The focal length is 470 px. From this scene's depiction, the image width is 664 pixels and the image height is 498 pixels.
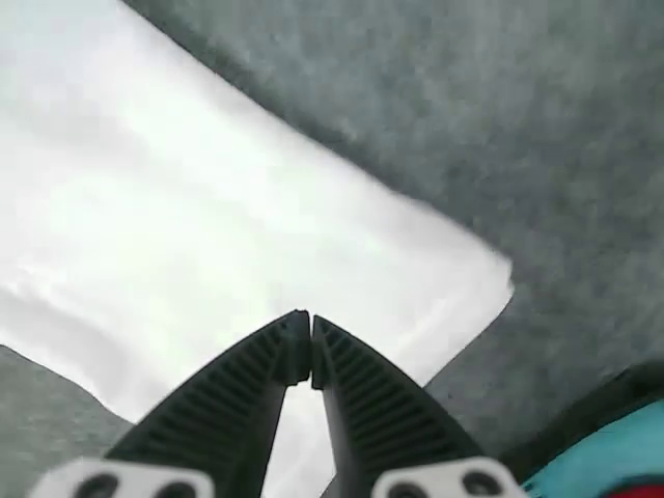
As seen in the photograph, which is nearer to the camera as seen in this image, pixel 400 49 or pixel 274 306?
pixel 400 49

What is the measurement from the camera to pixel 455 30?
6.40 inches

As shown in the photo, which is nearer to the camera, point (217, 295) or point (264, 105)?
point (264, 105)

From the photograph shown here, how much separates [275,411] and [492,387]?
133 mm

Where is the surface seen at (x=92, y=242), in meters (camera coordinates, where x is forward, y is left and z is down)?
(0.182, 0.097, -0.003)

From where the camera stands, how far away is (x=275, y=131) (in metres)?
0.17

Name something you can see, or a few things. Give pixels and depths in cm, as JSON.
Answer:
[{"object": "white cloth", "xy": [208, 218], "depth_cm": 18.0}]

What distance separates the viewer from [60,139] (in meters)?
0.17

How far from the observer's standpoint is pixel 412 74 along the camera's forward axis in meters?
0.17

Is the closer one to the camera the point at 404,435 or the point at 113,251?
the point at 404,435

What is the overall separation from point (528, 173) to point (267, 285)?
111 mm

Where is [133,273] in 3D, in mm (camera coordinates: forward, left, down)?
(186, 83, 9)

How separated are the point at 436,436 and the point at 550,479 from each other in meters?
0.14

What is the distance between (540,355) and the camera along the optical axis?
0.20m

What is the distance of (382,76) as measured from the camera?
16.6 centimetres

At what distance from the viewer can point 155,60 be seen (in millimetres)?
162

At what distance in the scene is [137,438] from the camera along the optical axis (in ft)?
0.27

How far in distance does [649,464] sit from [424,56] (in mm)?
179
